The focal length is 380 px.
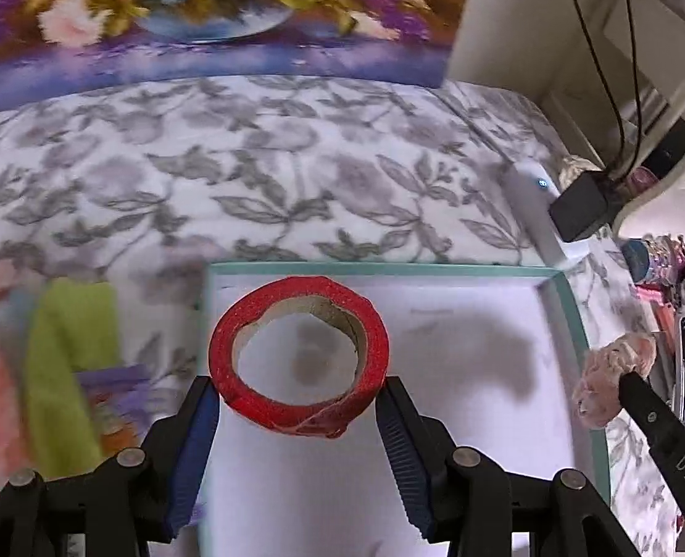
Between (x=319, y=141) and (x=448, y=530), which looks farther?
(x=319, y=141)

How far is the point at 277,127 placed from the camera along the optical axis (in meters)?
0.345

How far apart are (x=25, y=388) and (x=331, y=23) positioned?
434 millimetres

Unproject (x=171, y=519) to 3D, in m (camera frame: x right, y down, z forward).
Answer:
(-0.033, 0.048, 0.059)

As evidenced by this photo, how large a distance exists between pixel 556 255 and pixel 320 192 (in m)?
0.233

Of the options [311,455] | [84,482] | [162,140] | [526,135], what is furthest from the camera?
[526,135]

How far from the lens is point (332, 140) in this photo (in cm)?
35.0

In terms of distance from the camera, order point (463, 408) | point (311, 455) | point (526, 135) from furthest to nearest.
point (526, 135)
point (463, 408)
point (311, 455)

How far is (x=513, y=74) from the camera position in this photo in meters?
0.500

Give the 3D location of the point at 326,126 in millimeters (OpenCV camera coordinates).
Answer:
(-13, -151, 357)

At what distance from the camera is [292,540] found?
7.46 inches

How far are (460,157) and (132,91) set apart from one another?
1.215 ft

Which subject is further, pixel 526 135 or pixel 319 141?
pixel 526 135

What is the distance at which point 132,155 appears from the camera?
299 millimetres

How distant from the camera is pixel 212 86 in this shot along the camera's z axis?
365 mm

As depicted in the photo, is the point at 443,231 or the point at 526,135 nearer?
the point at 443,231

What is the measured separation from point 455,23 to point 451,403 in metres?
0.412

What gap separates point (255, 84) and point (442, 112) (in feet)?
0.725

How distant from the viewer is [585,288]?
0.340 metres

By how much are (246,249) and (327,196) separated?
0.086m

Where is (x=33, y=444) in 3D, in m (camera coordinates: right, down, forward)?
(-0.167, 0.092, 0.142)

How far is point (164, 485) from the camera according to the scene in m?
0.064

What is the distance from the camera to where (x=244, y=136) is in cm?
33.2
